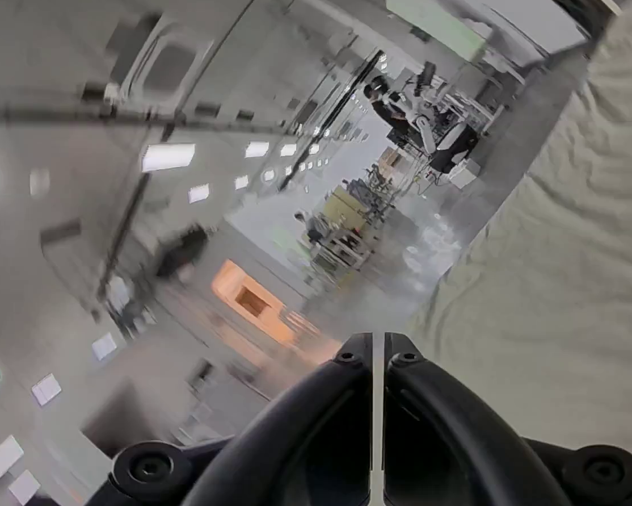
the point at (538,163) distance from viewpoint: 0.77m
the point at (213,289) distance from viewpoint: 7.68m
the point at (184,236) distance from viewpoint: 7.19m
the point at (279,79) distance from viewpoint: 7.54m
the point at (589,187) distance from viewpoint: 0.49m
the point at (218,112) distance from viewpoint: 7.17m
the point at (271,52) distance to camera: 6.55m
the point at (538,163)–the point at (589,187) distance: 0.32m
